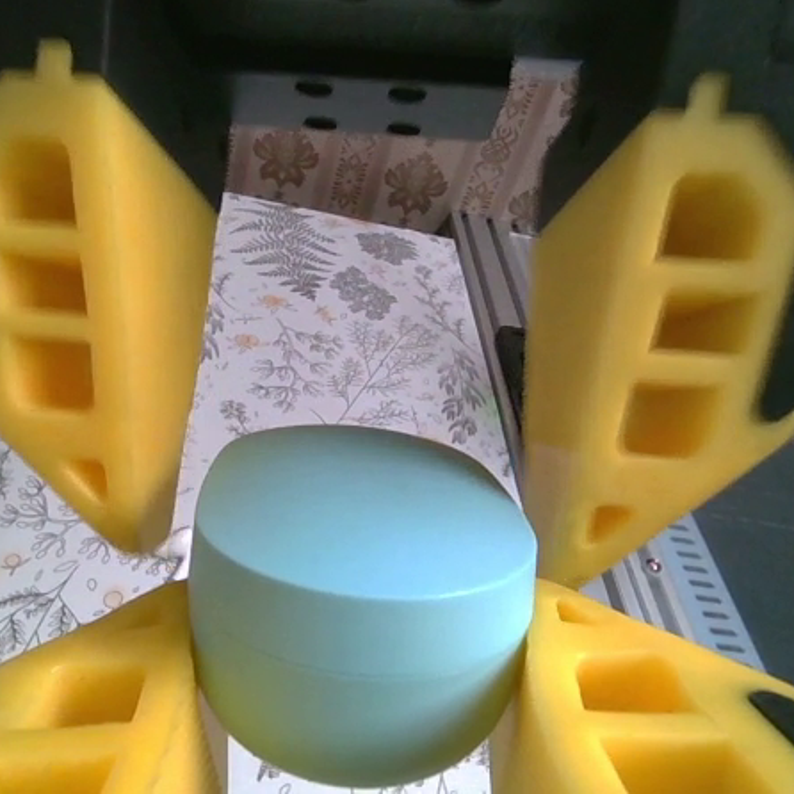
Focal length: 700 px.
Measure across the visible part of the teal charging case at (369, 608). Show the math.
Actual size ≈ 3.6 cm
Opposite edges: (189, 592), (530, 623)
Apparent size = sqrt((530 - 189)^2 + (623 - 592)^2) = 342 px
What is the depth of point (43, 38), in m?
0.077
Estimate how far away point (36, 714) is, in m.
0.064
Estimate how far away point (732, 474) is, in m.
0.086
